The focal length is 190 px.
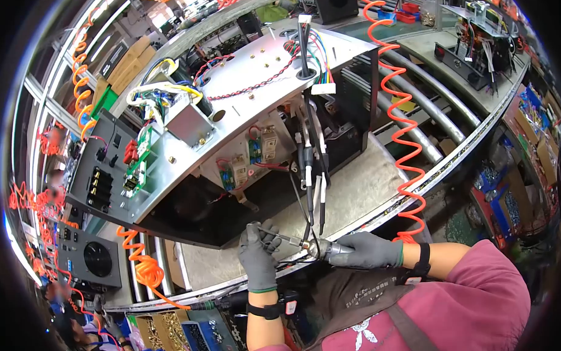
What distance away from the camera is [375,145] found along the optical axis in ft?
1.52

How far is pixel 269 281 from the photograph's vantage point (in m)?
0.32

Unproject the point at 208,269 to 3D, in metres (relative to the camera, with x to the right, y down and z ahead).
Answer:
(-0.217, 0.280, 0.480)

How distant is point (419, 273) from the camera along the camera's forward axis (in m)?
0.24

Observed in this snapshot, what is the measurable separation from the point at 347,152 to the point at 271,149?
0.22 m

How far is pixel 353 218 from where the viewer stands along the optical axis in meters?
0.41

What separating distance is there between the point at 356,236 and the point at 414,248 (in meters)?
0.13

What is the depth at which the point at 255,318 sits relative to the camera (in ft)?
0.94

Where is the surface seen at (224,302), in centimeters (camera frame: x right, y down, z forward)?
(-14.6, 32.2, 37.9)

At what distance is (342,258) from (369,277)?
0.707 ft

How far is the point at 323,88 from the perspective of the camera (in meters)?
0.22

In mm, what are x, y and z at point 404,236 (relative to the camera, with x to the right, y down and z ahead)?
(296, 147, 358)

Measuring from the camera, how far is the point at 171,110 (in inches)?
8.42

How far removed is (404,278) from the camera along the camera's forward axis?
10.78 inches

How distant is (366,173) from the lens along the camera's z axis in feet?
1.46
